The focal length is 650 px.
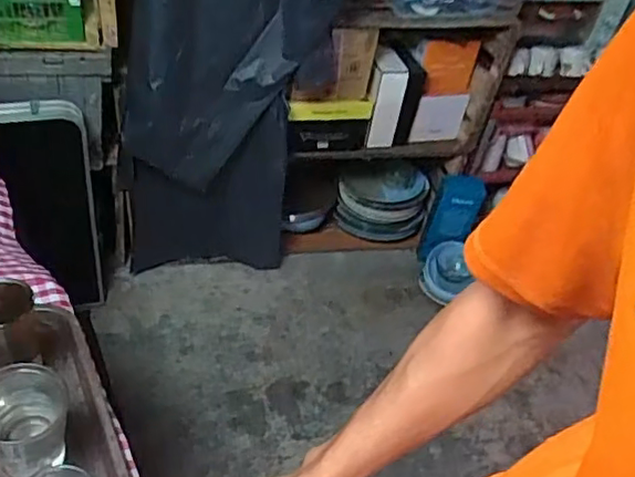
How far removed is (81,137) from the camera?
1.42m

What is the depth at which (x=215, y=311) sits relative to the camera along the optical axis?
173.2cm

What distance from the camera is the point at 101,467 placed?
0.65m

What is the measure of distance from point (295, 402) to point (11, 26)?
1048 mm

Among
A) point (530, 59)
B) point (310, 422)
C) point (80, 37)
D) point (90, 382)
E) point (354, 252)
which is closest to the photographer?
point (90, 382)

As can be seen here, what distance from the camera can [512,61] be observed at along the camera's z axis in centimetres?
171.9

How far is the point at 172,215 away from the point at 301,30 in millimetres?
590

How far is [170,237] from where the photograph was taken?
1779mm

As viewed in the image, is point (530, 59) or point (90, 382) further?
point (530, 59)

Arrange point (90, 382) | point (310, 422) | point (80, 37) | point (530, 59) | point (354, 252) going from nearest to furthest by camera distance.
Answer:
point (90, 382) < point (80, 37) < point (310, 422) < point (530, 59) < point (354, 252)

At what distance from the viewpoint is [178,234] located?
1781 mm

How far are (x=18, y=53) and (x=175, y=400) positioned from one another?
84.1 cm

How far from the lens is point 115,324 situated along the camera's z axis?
1647 mm

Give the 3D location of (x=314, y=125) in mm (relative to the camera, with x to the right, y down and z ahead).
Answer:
(-12, -281, 1682)

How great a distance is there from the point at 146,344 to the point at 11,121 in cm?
63.4

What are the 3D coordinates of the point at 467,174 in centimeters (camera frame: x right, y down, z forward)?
(40.7, -17.3, 189.4)

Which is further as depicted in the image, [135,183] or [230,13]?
[135,183]

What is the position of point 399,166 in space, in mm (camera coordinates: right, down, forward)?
(224, -197, 1893)

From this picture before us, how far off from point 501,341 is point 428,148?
1.39 metres

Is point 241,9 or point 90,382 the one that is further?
point 241,9

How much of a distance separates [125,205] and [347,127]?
60.4 cm

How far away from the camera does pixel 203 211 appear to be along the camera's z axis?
1.76 m

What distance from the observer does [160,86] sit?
1475 millimetres
